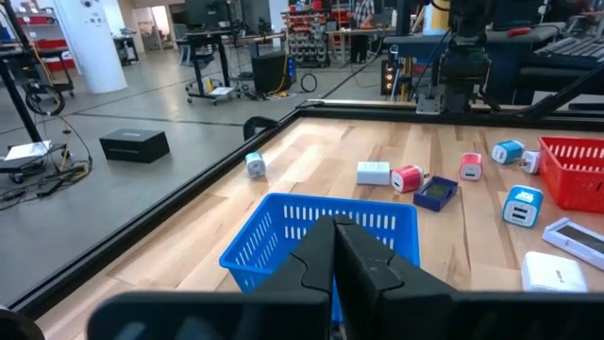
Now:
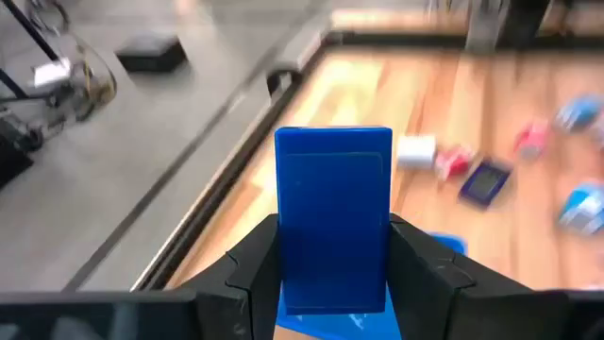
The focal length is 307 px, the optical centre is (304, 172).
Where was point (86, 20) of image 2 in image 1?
[81, 115]
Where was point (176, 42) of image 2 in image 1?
[162, 133]
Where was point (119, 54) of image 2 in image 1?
[103, 138]
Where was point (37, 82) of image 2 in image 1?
[8, 158]
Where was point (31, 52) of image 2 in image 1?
[14, 133]
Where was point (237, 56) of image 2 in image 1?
[218, 153]
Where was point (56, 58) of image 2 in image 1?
[38, 140]
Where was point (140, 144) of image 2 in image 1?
[100, 223]
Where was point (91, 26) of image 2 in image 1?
[83, 119]
